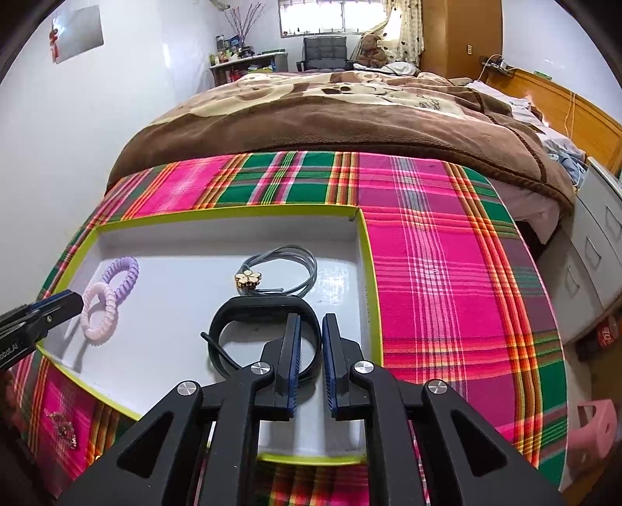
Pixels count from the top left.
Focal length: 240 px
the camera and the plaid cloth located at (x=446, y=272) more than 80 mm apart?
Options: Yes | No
Yes
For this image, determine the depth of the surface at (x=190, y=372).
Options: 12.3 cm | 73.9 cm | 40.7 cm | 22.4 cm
12.3 cm
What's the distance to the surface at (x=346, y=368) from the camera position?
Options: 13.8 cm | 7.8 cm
7.8 cm
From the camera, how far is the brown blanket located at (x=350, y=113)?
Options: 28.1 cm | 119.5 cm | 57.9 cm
57.9 cm
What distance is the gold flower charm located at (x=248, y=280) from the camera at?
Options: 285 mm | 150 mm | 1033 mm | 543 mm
150 mm
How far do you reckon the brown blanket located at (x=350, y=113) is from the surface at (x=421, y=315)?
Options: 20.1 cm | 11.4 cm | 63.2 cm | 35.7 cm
63.2 cm
